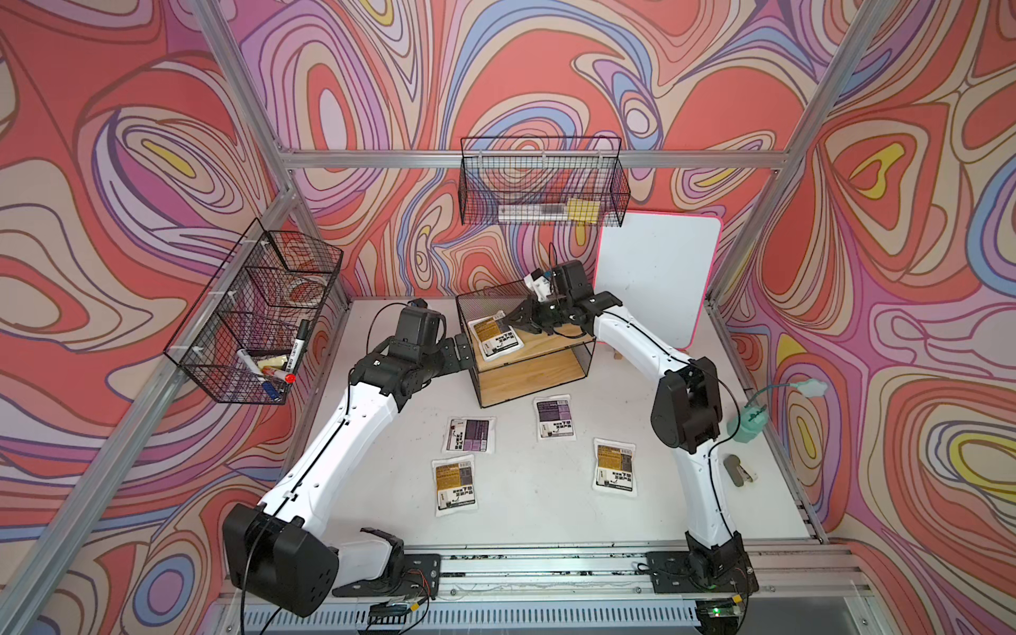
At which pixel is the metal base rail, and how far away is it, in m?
(486, 588), 0.740 m
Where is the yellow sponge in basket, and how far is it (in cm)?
(591, 209), 92.6 cm
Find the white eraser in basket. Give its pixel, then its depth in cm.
(536, 211), 82.9 cm
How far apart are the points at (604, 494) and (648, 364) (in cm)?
38.0
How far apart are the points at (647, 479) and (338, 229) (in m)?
1.01
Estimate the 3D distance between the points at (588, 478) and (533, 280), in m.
0.46
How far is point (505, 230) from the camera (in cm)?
109.6
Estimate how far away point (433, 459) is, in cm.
89.0
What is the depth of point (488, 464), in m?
0.89
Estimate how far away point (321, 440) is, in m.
0.46
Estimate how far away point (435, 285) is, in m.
1.23
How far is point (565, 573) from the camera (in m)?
0.76
